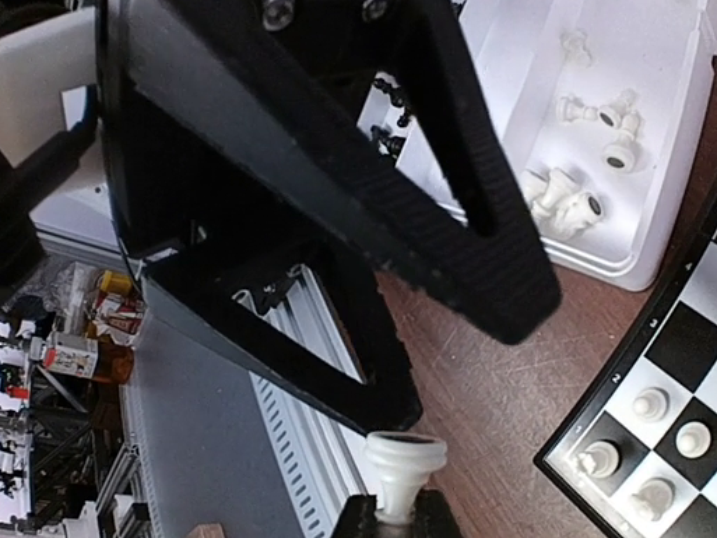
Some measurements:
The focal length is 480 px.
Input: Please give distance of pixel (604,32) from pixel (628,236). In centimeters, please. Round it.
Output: 14 centimeters
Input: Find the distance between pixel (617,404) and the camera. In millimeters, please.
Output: 195 millimeters
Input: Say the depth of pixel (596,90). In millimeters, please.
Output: 251 millimeters
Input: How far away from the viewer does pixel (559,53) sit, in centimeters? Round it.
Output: 27 centimeters
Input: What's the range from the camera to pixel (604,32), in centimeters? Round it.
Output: 25 centimeters
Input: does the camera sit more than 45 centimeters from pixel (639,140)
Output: no
